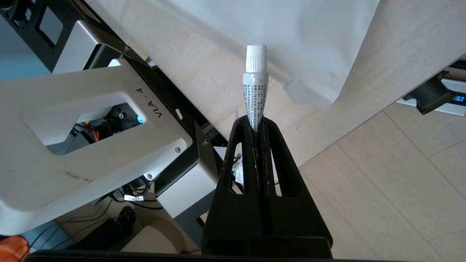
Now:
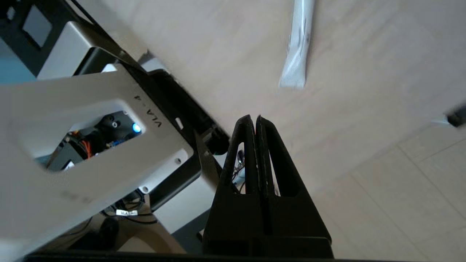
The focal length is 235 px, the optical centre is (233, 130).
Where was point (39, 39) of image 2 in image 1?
[53, 37]
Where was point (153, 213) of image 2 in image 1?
[157, 198]
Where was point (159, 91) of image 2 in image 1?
[161, 84]
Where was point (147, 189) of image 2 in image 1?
[151, 176]
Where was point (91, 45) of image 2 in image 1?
[97, 42]
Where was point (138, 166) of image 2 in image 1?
[136, 153]
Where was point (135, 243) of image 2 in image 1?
[150, 232]
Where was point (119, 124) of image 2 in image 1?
[125, 115]
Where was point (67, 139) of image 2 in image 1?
[79, 129]
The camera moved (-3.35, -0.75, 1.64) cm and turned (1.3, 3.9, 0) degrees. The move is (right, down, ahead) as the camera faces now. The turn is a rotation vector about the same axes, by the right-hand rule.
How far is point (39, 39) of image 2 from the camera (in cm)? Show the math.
Same point in image 1: (53, 37)
Lens distortion: small
Corrected for the turn = (53, 37) rotated by (-1.3, -3.9, 0) degrees = (28, 38)
Shift in x = 28 - 39 = -11 px
Pixels from centre = 28 - 233 = -205 px
Depth = (focal length * move right - pixels from centre * move ahead) / shift = (235 * (-3.35) - (-205) * 1.64) / (-11) = (-787.25 - (-336.2)) / (-11) = -451.05 / (-11) = 41.0 cm
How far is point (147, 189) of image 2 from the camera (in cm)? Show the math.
Same point in image 1: (151, 176)
Lens distortion: small
Corrected for the turn = (151, 176) rotated by (-1.3, -3.9, 0) degrees = (132, 183)
Shift in x = 132 - 147 = -15 px
Pixels from centre = 132 - 233 = -101 px
Depth = (focal length * move right - pixels from centre * move ahead) / shift = (235 * (-3.35) - (-101) * 1.64) / (-15) = (-787.25 - (-165.64)) / (-15) = -621.61 / (-15) = 41.4 cm
